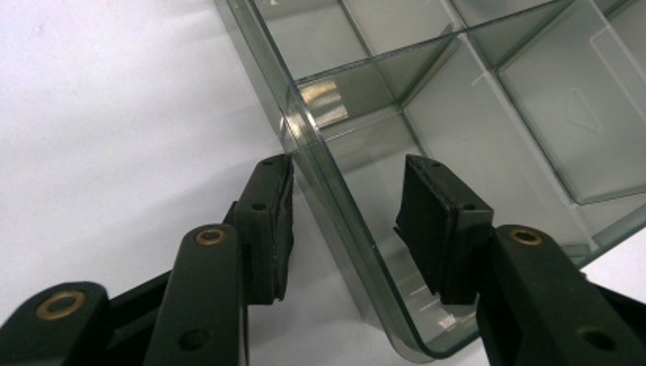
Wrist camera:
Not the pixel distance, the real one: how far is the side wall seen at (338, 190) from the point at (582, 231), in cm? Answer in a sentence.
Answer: It comes to 5.8 centimetres.
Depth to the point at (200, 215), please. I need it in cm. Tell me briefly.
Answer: Around 10.4 centimetres.
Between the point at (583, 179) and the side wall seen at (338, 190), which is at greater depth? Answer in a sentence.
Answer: I think the point at (583, 179).
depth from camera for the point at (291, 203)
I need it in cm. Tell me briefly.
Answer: About 9.1 centimetres from the camera.
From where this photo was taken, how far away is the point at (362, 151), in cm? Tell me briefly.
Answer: 11.9 centimetres, roughly.
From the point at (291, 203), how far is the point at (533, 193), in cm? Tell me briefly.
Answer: 6.2 centimetres
